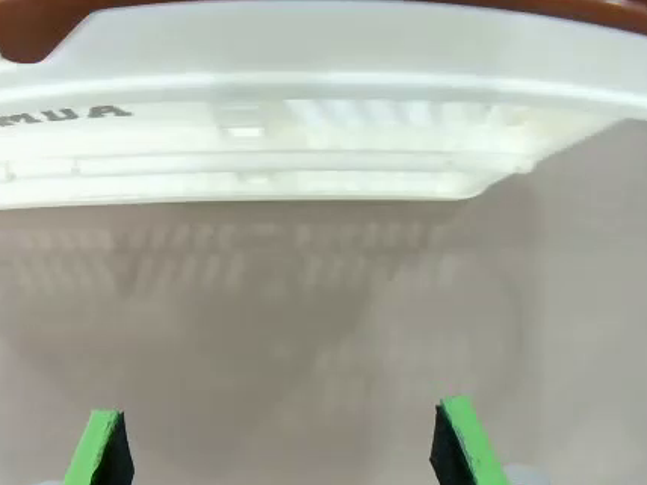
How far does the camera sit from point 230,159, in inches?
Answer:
Around 7.3 inches.
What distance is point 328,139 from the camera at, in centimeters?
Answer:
17.0 centimeters from the camera.
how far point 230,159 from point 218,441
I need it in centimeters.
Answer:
Roughly 15.1 centimeters.
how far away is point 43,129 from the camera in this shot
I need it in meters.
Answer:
It's roughly 0.149 meters from the lens.
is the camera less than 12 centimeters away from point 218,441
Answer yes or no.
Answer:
no
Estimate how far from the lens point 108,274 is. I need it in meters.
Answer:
I'd estimate 0.264 meters.
